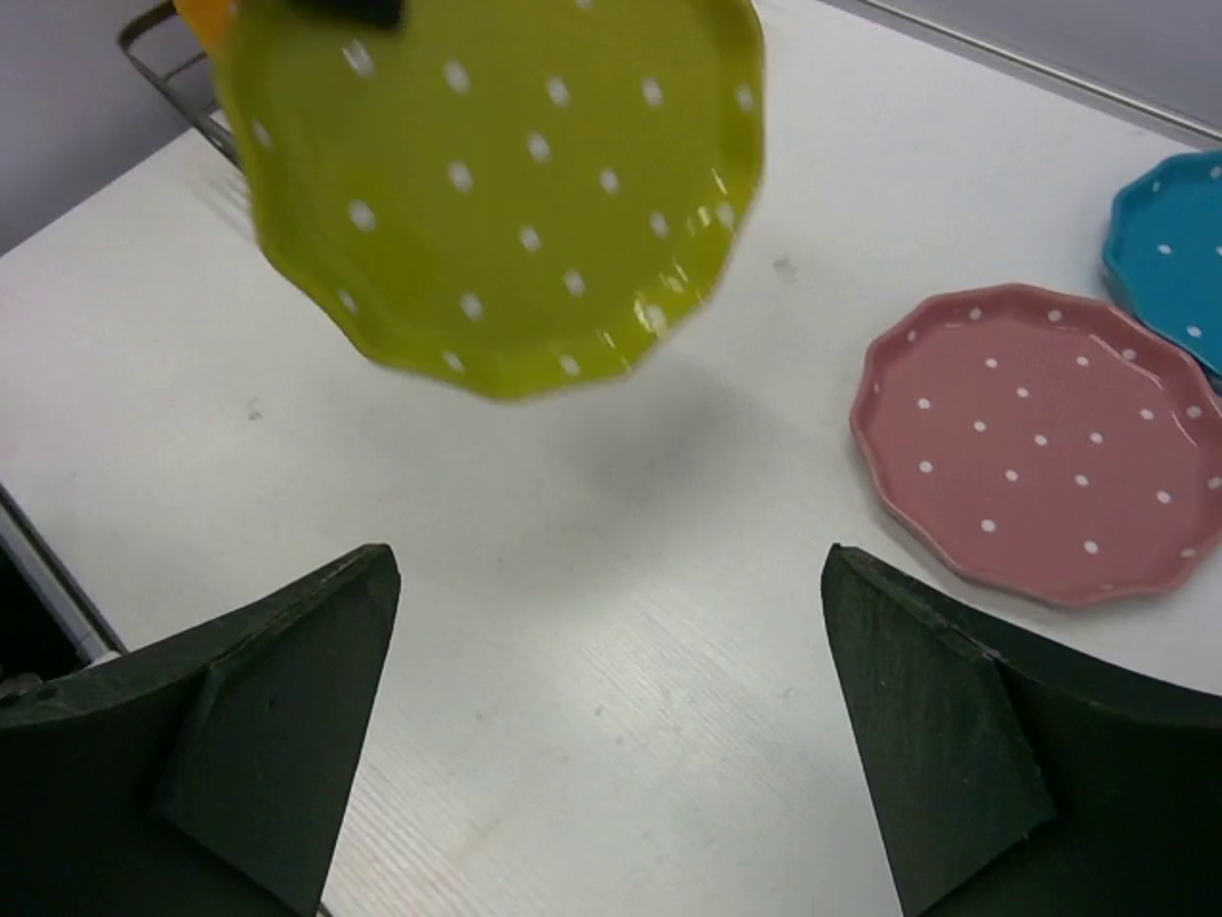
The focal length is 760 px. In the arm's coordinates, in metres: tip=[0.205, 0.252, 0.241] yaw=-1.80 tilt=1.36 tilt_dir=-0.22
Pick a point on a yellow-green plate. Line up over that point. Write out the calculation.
Yellow-green plate: at (493, 180)
Spot straight below the gripper: (656, 742)
Gap right in the image: about -0.042 m
Gap up in the image: about 0.155 m
Image right, in the arm's axes = (cos(yaw), sin(yaw)) = (cos(-1.80), sin(-1.80)) = (-0.227, -0.974)
Image up, in the arm's axes = (-sin(yaw), cos(yaw)) = (0.974, -0.227)
Move = gap right * image right + gap up * image up = -0.042 * (-0.227, -0.974) + 0.155 * (0.974, -0.227) = (0.161, 0.006) m
Goal = tip + move = (0.205, 0.252) + (0.161, 0.006) = (0.366, 0.258) m
Length of the move = sqrt(0.161^2 + 0.006^2) = 0.161 m
Lined up to begin with (within 0.02 m)? 0.161 >= 0.02, so no
